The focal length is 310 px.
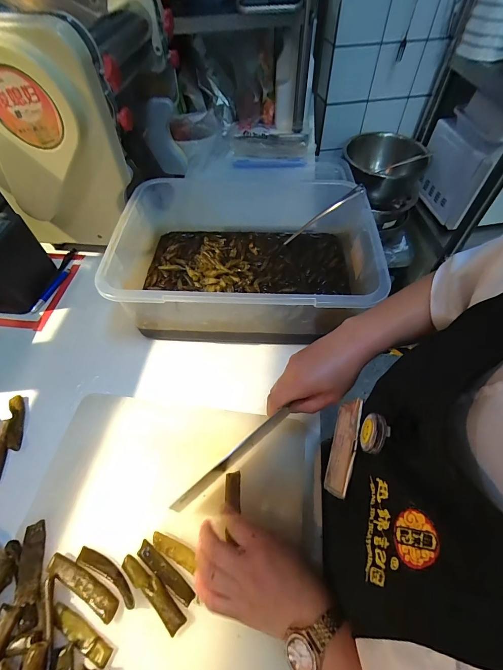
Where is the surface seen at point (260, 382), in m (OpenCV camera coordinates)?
(0.015, 0.076, 0.497)

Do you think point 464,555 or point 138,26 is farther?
point 138,26

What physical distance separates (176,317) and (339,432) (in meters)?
0.284

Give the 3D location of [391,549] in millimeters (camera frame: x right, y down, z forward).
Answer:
(94, 144, 209)

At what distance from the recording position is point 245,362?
51.9 cm

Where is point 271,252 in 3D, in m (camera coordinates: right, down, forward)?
(0.039, -0.161, 0.603)

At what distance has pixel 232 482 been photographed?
38.5cm

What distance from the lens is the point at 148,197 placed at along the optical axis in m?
0.565

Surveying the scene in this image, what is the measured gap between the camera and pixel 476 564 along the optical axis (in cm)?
16.2

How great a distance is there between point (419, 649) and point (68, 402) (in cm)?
49.7

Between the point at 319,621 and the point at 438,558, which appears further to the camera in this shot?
the point at 319,621

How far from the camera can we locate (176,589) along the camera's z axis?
0.324m

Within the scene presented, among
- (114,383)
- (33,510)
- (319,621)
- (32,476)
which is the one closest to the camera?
(319,621)

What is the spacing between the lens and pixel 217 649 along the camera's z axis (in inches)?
11.90

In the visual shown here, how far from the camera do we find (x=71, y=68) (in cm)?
38.5

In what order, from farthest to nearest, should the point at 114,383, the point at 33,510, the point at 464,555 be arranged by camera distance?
the point at 114,383
the point at 33,510
the point at 464,555

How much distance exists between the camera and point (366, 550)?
0.751ft

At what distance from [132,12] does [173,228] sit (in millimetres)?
349

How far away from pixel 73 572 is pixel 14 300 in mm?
451

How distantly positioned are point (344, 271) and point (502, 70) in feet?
3.016

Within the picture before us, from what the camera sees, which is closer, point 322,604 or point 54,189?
point 322,604

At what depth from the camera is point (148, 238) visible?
60.1cm

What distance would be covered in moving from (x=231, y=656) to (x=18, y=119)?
685 mm
